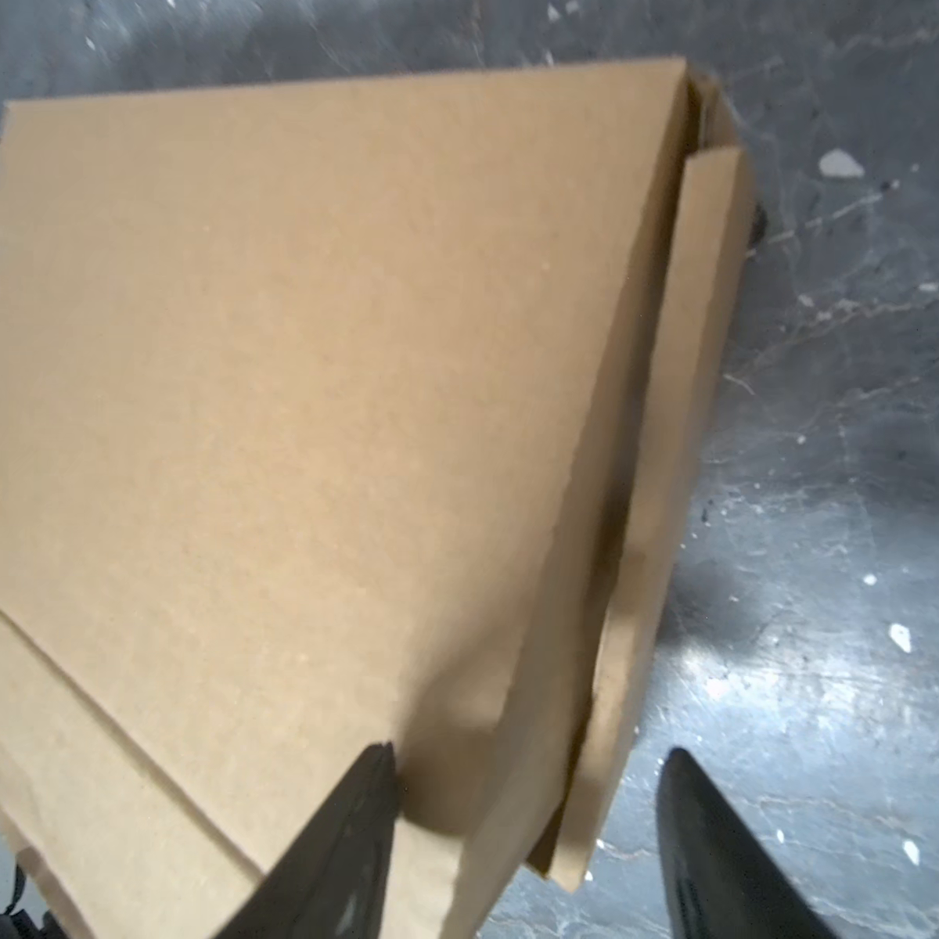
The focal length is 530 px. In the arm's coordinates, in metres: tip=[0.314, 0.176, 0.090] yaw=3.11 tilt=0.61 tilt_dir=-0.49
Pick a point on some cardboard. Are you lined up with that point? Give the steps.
Cardboard: pixel (275, 533)
Spot straight below the gripper: (656, 598)
Gap right in the picture ≈ -0.059 m
Gap up in the picture ≈ 0.033 m
Picture right, in the arm's axes = (cos(yaw), sin(yaw)) = (cos(3.11), sin(3.11)) = (-1.000, 0.032)
Picture up, in the arm's axes = (-sin(yaw), cos(yaw)) = (-0.032, -1.000)
Move = gap right × picture right + gap up × picture up = -0.059 × (-1.000, 0.032) + 0.033 × (-0.032, -1.000) = (0.058, -0.035) m
Goal = tip + move = (0.314, 0.176) + (0.058, -0.035) = (0.372, 0.141) m
Distance to move = √(0.058² + (-0.035)²) = 0.068 m
Lined up (within 0.02 m)? 0.068 ≥ 0.02, so no
